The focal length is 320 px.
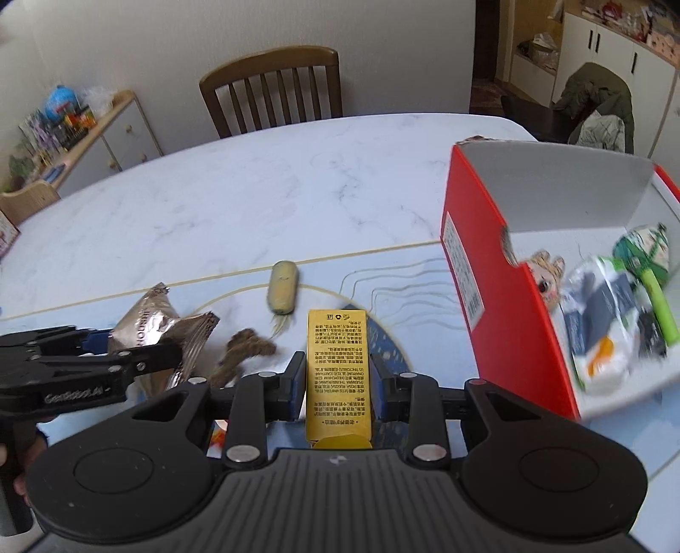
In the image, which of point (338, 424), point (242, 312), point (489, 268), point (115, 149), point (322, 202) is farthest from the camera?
point (115, 149)

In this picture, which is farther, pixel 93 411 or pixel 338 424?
pixel 93 411

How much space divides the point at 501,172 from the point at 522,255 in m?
0.09

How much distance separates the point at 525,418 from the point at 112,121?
3.776 feet

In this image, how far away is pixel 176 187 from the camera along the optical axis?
1.371ft

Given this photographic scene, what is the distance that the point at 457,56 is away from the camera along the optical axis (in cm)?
91.1

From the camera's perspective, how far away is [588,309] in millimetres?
209

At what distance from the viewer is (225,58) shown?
84.0cm

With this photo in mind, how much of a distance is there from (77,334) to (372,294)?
0.26 m

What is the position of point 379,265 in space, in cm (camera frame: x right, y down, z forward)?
(3.9, -1.8, 29.2)

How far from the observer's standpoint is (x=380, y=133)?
16.94 inches

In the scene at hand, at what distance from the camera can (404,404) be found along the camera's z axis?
0.306ft

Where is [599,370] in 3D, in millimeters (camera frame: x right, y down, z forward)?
(196, 64, 171)

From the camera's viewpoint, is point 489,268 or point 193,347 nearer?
point 489,268

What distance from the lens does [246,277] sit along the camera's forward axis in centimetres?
30.2

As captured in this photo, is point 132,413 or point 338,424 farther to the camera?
point 338,424

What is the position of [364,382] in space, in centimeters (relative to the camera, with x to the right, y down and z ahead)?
(1.2, 4.3, 13.4)

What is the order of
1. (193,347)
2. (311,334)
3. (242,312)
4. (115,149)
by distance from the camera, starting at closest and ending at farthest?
(311,334)
(193,347)
(242,312)
(115,149)

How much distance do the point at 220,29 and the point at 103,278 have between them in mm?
938

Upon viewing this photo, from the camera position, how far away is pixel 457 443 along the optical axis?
175mm

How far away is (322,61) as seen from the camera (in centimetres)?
78.9

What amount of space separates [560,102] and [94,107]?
1.94m
